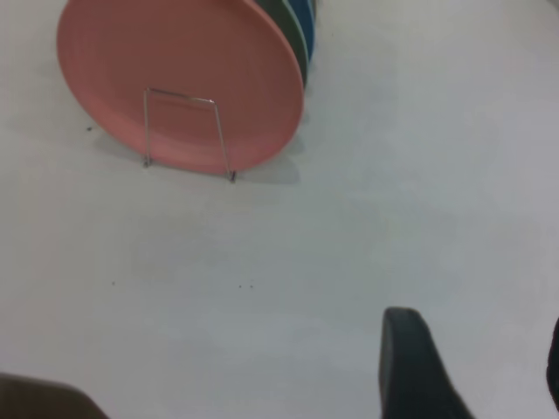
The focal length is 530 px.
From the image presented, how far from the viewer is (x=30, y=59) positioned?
1.878 ft

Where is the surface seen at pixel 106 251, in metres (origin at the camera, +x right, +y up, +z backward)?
(-0.145, -0.033, -0.462)

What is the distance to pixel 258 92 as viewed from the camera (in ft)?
1.496

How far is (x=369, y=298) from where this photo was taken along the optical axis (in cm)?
45.5

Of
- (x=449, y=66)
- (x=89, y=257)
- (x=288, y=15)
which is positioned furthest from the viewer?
(x=449, y=66)

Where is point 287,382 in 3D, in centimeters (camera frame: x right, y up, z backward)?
(1.0, -13.1, -41.4)

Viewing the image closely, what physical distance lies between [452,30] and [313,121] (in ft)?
0.753

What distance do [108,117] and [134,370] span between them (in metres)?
0.230

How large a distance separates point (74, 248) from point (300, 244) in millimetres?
196

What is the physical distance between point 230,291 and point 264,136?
0.478 feet

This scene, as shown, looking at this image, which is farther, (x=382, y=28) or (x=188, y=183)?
(x=382, y=28)

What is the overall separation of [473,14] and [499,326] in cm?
40.5

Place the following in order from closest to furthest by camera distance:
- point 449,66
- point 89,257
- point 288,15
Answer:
point 288,15, point 89,257, point 449,66

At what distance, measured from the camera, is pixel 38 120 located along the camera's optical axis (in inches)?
20.90

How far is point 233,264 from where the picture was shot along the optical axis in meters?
0.463

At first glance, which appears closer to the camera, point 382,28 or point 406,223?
point 406,223

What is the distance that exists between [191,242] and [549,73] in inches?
17.86

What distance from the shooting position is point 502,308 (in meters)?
0.459

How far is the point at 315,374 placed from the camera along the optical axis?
419 mm

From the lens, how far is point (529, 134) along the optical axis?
0.564m

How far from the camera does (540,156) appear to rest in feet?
1.801

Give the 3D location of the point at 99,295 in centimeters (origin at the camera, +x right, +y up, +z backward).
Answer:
(-14.5, -6.7, -44.1)

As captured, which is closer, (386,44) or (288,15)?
(288,15)
